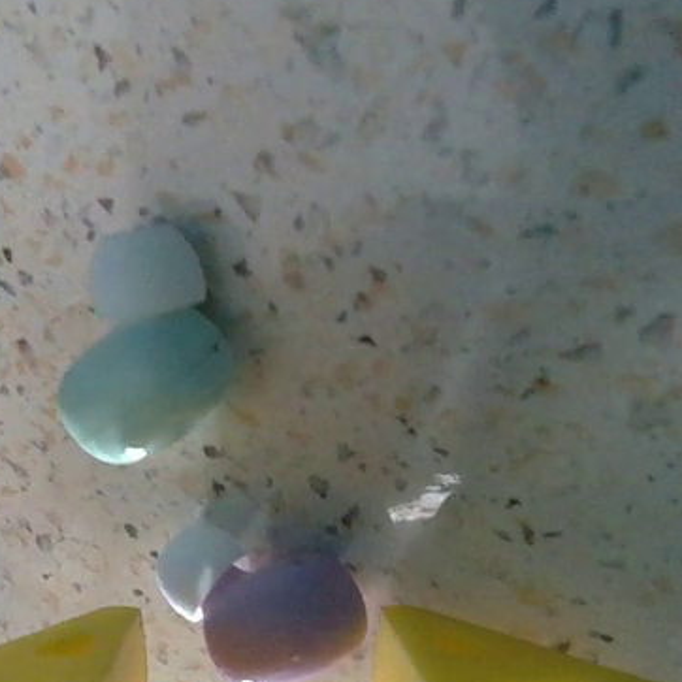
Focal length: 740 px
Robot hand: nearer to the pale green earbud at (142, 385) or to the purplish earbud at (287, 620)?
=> closer: the purplish earbud
